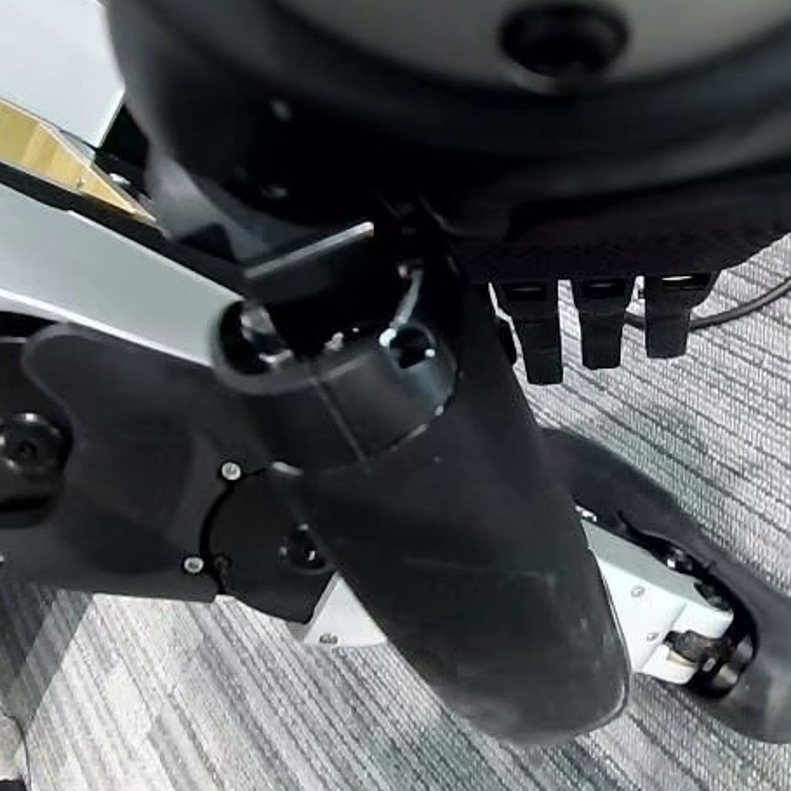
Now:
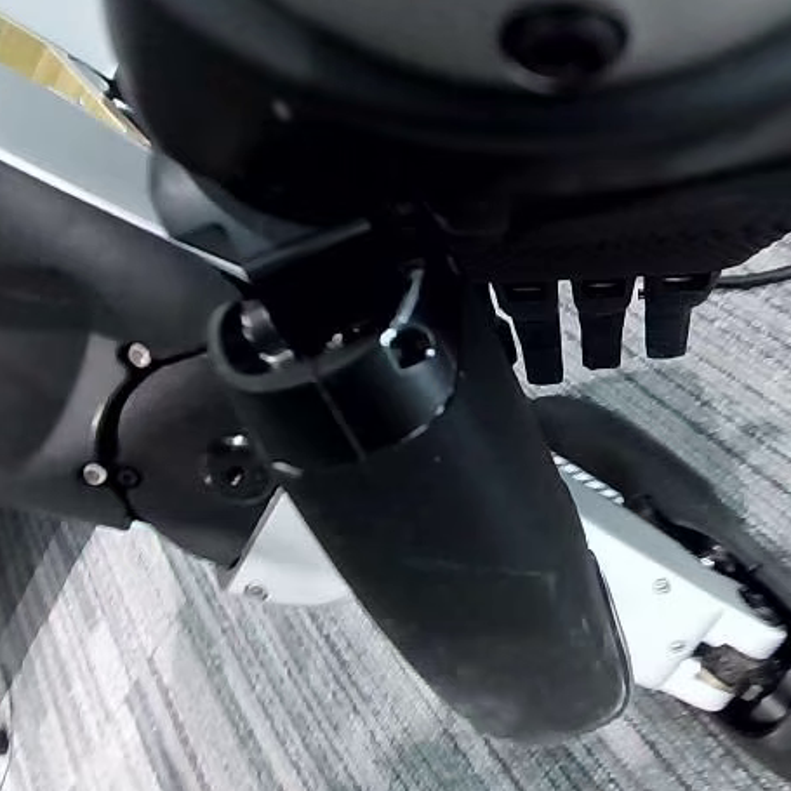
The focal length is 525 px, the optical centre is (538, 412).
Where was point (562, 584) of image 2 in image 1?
on the gripper
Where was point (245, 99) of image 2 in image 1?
on the gripper
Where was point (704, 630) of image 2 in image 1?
[672, 621]
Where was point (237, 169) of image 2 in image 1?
on the gripper
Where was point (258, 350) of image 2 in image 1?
on the gripper
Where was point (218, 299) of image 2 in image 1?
hidden
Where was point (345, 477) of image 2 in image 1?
on the gripper
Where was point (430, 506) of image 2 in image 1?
on the gripper
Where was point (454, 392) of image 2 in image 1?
on the gripper
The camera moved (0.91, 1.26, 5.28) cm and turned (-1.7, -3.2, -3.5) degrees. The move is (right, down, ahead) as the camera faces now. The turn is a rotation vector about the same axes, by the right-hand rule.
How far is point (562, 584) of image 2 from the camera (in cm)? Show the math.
In image 1: it moves with the camera, so can't triangulate
Depth: about 8.4 cm
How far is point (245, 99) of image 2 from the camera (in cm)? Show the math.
In image 1: it moves with the camera, so can't triangulate
Depth: about 4.3 cm
